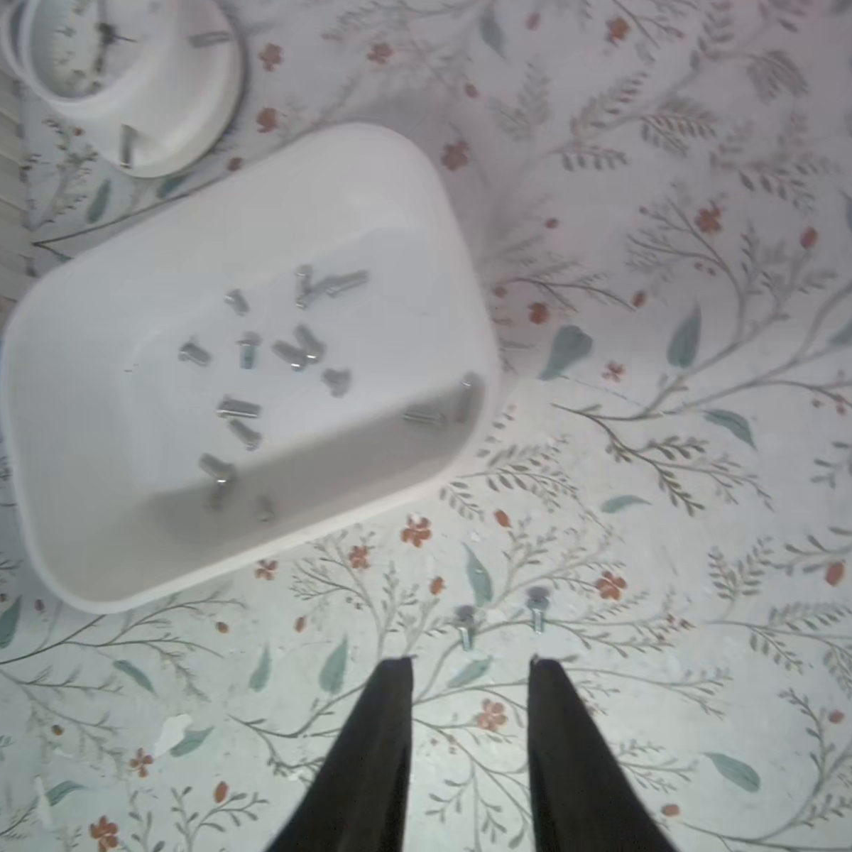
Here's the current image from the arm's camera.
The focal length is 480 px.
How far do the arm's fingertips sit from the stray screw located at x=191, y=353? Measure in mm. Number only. 274
